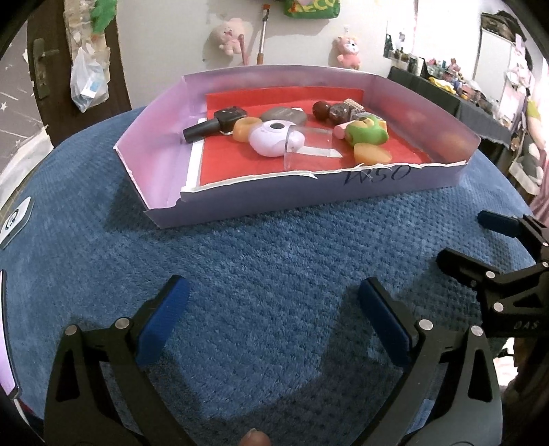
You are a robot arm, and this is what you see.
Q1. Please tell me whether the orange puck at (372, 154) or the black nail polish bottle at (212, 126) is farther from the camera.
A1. the black nail polish bottle

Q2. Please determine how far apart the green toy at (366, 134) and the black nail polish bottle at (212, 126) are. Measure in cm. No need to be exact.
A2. about 17 cm

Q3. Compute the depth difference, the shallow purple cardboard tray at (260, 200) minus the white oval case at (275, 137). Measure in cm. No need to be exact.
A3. about -4 cm

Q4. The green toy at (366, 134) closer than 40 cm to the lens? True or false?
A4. true

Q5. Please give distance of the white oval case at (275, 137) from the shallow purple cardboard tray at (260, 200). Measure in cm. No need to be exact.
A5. about 7 cm

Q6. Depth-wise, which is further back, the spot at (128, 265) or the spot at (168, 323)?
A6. the spot at (128, 265)

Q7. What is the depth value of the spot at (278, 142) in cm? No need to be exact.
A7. about 17 cm

